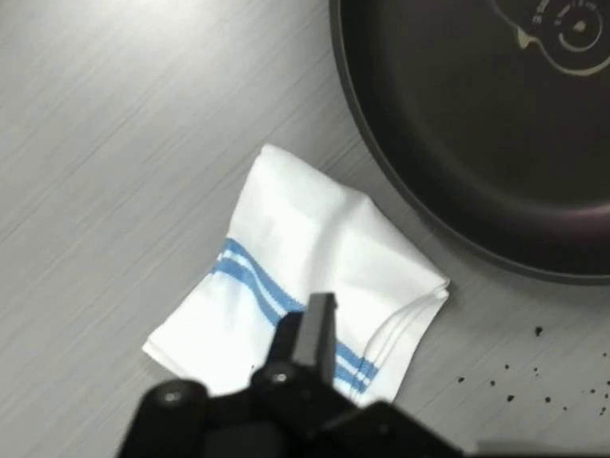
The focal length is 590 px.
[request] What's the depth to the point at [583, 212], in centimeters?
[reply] About 36.4 centimeters.
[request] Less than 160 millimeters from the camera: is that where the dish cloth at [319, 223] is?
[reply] No
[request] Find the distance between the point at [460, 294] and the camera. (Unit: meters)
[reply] Depth: 0.388 meters.
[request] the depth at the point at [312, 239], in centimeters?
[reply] It's roughly 37.9 centimeters from the lens.
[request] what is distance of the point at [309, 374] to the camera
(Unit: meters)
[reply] Approximately 0.115 meters.
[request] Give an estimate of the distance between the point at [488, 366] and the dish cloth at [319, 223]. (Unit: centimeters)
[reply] They're about 15.6 centimeters apart.
